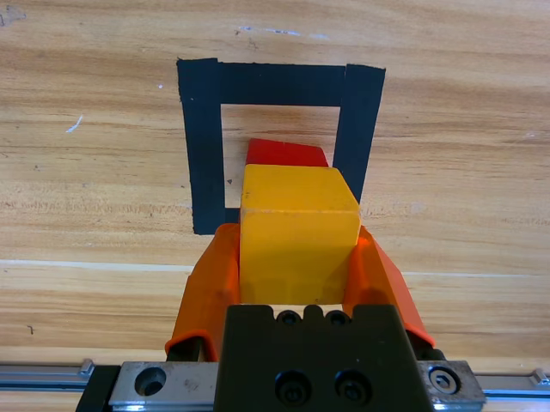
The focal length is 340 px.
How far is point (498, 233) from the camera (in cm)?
21.7
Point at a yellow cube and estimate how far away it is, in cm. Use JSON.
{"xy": [301, 219], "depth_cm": 11.4}
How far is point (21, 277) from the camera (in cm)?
23.5
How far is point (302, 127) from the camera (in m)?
0.18
